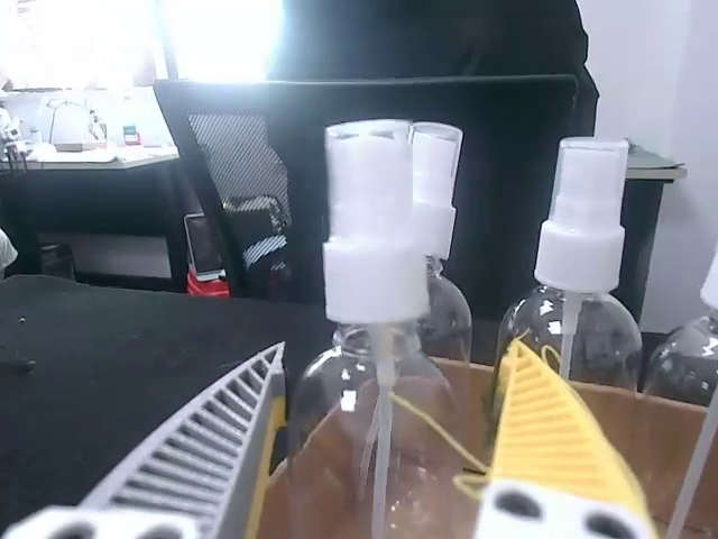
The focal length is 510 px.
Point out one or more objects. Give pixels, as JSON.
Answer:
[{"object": "chair", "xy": [337, 122]}]

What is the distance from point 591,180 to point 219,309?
34.4 centimetres

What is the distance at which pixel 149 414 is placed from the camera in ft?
0.93

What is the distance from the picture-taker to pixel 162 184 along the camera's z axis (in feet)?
6.42

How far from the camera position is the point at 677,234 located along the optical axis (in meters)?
1.40

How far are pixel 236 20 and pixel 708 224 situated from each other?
1.86m

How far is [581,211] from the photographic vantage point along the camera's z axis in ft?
0.45

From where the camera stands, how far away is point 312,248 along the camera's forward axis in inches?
22.83

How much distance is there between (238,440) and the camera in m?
0.09

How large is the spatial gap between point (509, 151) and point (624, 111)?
1.24 m

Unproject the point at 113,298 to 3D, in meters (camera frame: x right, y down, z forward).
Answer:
(-0.205, 0.031, 0.452)

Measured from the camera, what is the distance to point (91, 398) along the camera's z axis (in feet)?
0.98

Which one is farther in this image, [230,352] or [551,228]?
[230,352]

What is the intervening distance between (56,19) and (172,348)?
244.6 cm

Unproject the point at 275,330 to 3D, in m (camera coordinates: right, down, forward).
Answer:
(-0.054, 0.052, 0.387)

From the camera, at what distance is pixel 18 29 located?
7.331 ft

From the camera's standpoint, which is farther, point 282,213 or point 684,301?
point 684,301

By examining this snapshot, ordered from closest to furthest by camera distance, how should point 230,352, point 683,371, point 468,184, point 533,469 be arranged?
point 533,469, point 683,371, point 230,352, point 468,184
